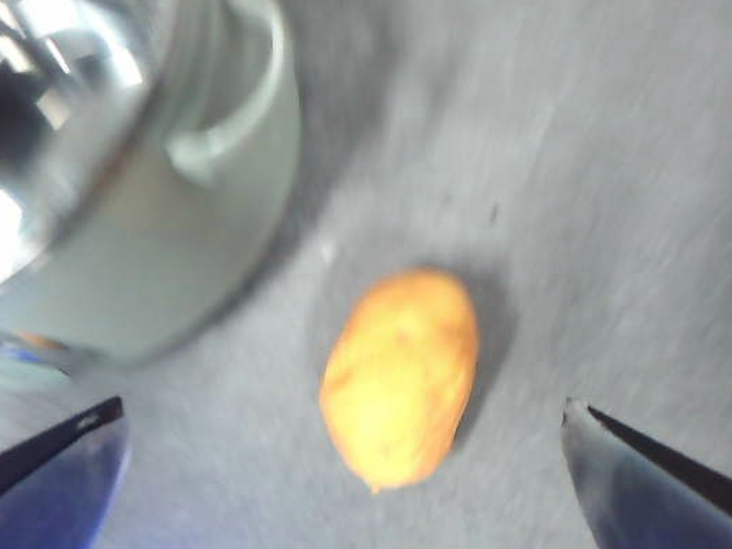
Input: Which one is deeper in the image, pixel <203, 516> or pixel <628, 456>? Tell me briefly.
Output: Farther: pixel <203, 516>
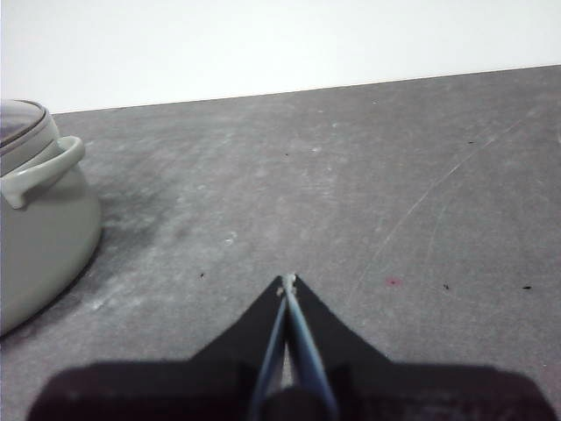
Input: Which one is deeper in the image, pixel <461, 374> or pixel <432, 264>? Tell me briefly.
Output: Farther: pixel <432, 264>
